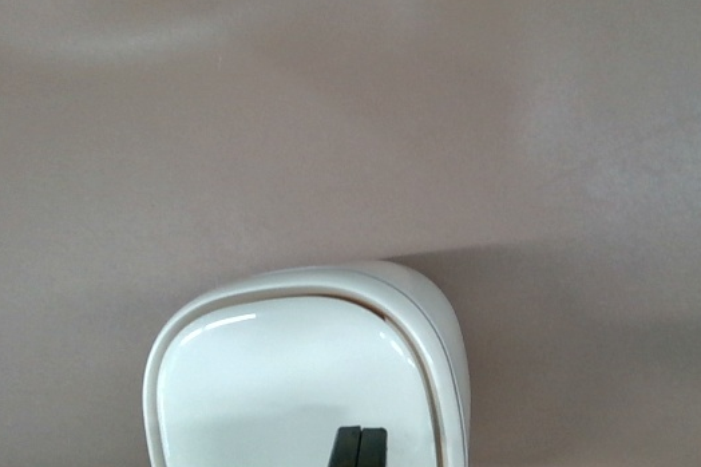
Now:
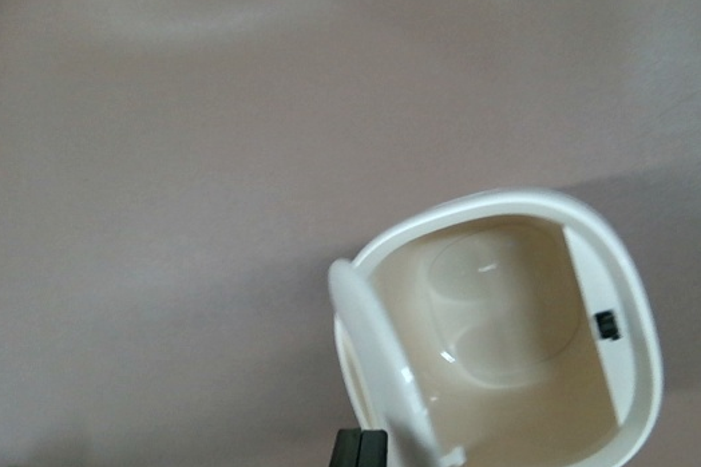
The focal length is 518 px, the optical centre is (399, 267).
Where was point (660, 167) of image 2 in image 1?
[535, 240]
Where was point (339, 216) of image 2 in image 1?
[216, 255]
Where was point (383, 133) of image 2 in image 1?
[266, 175]
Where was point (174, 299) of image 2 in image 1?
[42, 324]
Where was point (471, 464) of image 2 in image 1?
out of view
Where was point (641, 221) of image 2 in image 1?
[514, 291]
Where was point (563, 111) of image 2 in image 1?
[445, 173]
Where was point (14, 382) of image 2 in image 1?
out of view
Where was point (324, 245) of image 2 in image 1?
[199, 284]
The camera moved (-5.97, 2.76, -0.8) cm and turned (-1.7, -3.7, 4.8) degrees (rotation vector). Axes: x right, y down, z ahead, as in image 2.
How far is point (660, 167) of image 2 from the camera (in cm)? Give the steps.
Match in image 1: (535, 240)
Lens distortion: small
With the camera's turn undone = (535, 240) rotated by (1.7, 3.7, -4.8) degrees = (568, 211)
Disparity in x = 568 − 660 = -92 px
Pixels from centre = 568 − 399 = 169 px
Depth = (focal length × move right − pixels from centre × move ahead) / disparity = (518 × (-5.97) − 169 × (-0.8)) / (-92) = (-3092.46 − (-135.2)) / (-92) = -2957.26 / (-92) = 32.1 cm
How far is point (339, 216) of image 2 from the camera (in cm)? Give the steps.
Match in image 1: (216, 255)
Lens distortion: small
With the camera's turn undone = (216, 255) rotated by (1.7, 3.7, -4.8) degrees = (252, 254)
Disparity in x = 252 − 339 = -87 px
Pixels from centre = 252 − 399 = -147 px
Depth = (focal length × move right − pixels from centre × move ahead) / disparity = (518 × (-5.97) − (-147) × (-0.8)) / (-87) = (-3092.46 − 117.6) / (-87) = -3210.06 / (-87) = 36.9 cm
